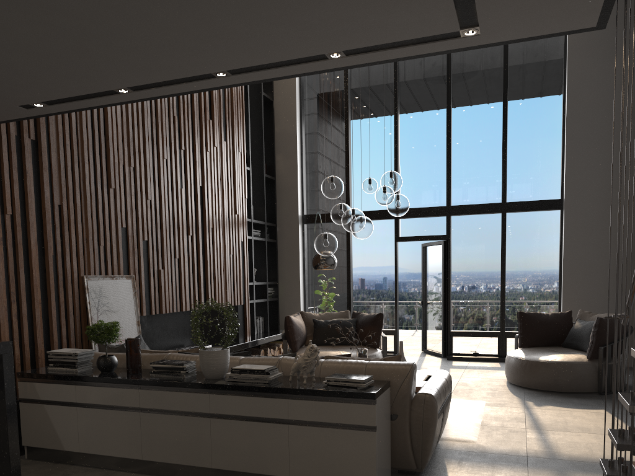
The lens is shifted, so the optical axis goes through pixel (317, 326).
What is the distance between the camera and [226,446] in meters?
3.64

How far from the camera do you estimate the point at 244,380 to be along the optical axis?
3.66m

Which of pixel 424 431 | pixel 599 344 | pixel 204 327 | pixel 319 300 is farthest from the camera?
pixel 319 300

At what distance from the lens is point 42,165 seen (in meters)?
4.72

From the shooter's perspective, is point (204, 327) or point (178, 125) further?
point (204, 327)

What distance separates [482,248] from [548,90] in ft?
8.31

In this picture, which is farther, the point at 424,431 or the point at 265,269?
the point at 265,269

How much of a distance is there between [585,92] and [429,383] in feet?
20.7

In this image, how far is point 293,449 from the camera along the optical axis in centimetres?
347

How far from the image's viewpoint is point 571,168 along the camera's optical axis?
8.03 m

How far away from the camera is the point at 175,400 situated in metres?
3.75

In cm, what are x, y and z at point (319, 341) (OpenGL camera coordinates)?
(2, -21, -780)

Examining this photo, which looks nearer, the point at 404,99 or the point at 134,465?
the point at 134,465

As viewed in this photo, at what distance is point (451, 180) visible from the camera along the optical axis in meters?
8.83

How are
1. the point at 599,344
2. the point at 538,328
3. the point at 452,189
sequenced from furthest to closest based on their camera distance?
the point at 452,189
the point at 538,328
the point at 599,344

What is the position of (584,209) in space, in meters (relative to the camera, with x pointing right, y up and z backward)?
(3.94, 1.72, -8.02)

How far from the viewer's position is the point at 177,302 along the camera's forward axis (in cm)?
666

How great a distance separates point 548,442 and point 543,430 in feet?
1.17

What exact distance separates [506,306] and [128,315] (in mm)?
5912

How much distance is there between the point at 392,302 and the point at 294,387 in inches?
244

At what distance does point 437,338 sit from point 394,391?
603 cm

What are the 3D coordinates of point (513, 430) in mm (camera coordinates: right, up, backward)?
(1754, -931, -4851)

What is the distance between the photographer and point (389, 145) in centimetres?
918
